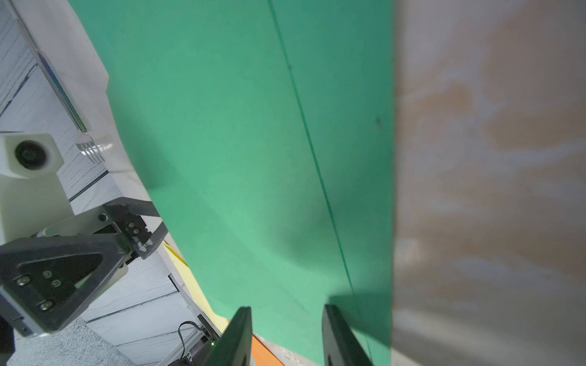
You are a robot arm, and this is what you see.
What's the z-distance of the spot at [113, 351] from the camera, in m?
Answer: I'd say 0.639 m.
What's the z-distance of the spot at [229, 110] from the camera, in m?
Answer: I'd say 0.066 m.
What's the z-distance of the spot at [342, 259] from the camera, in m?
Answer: I'd say 0.071 m.
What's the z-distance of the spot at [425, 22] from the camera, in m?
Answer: I'd say 0.034 m.
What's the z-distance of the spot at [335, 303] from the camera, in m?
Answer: I'd say 0.085 m.
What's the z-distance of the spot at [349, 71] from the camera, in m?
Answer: I'd say 0.043 m.
